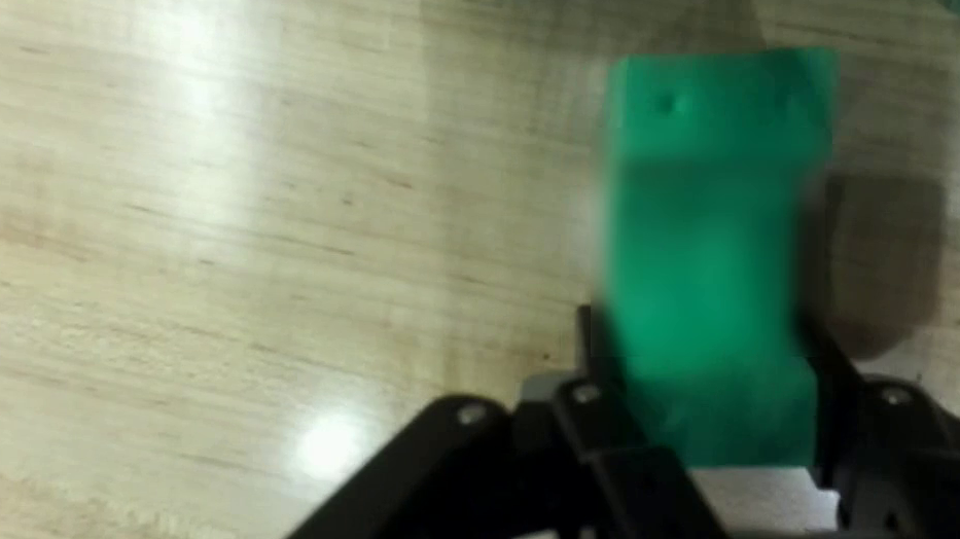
Sanity check: how long is the green curved block @ (714, 255) really, in mm? Roughly is fine. Leave out the unit.
72
Would you mind estimating how wide the green curved block @ (714, 255) is, in mm? Roughly is fine. Leave out the unit.
35
Can you tell me whether the green curved block @ (714, 255) or the light wooden tabletop @ (211, 316) is closer to the camera?
green curved block
